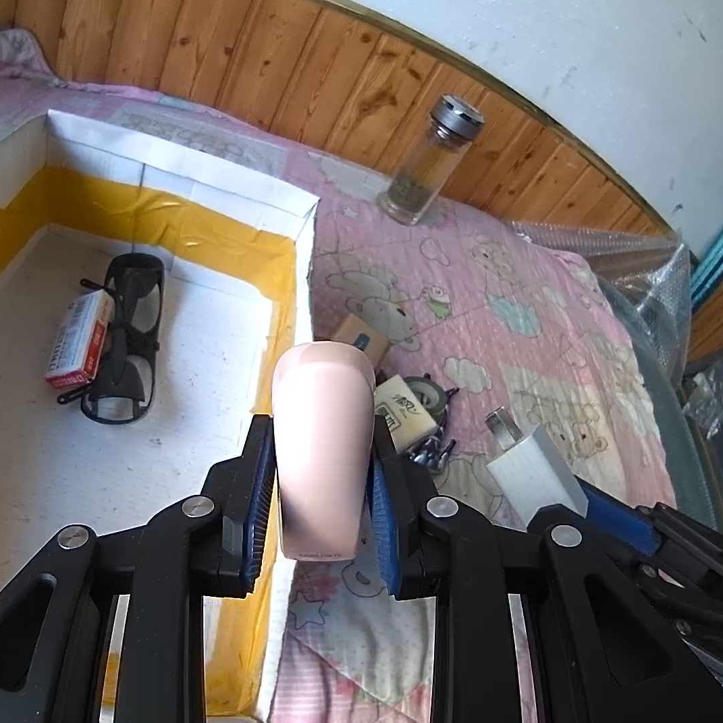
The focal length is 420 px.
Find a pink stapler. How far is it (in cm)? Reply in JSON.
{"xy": [321, 446], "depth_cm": 9.2}
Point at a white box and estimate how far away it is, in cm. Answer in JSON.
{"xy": [186, 169], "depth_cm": 26.7}
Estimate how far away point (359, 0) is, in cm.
44.1
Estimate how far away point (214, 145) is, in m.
0.501
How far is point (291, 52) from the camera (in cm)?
49.6
